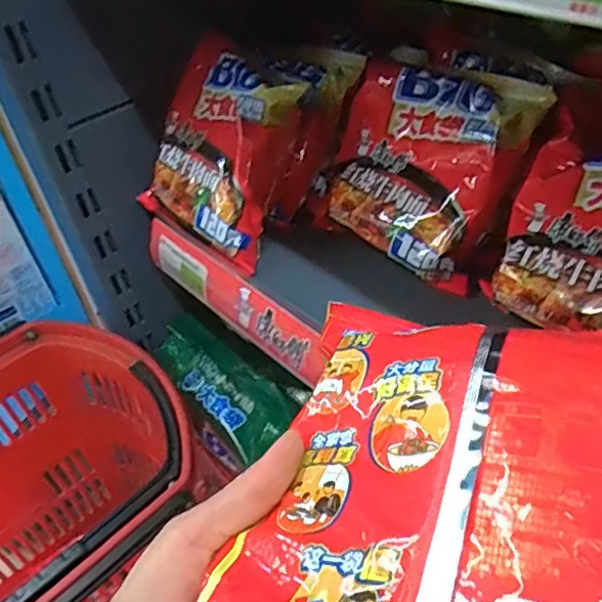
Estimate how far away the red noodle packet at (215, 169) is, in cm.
51.2
